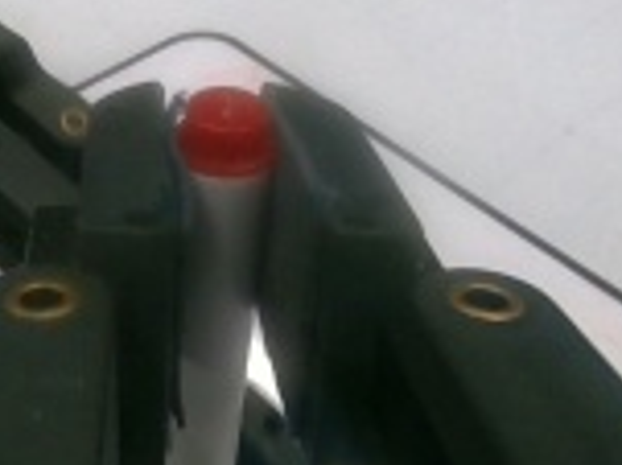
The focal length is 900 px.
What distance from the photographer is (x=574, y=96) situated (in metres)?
0.331

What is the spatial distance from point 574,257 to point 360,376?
21.2 cm

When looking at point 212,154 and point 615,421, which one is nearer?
point 615,421

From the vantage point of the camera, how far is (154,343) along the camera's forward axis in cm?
7.6

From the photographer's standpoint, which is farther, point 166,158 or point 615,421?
point 166,158

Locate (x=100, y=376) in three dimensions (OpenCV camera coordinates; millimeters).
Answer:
(-14, 10, 61)

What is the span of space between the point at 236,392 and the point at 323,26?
0.268 m

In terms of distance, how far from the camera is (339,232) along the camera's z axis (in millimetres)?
76

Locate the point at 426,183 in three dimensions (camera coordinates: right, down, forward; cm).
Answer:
(3.4, -1.6, 29.1)

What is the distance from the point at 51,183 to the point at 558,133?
0.719ft

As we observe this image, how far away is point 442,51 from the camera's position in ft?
1.126

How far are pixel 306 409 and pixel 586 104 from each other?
0.885 ft

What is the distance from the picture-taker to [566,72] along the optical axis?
340 millimetres

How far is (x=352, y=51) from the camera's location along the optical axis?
1.115 ft

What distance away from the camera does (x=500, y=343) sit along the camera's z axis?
68mm

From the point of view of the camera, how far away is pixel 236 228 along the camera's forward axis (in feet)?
0.304

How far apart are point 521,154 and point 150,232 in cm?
24.9

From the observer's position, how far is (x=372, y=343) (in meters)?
0.079

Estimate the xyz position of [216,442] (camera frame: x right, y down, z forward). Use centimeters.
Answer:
(-1.1, 2.3, 10.2)

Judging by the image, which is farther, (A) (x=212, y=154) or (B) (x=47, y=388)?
(A) (x=212, y=154)
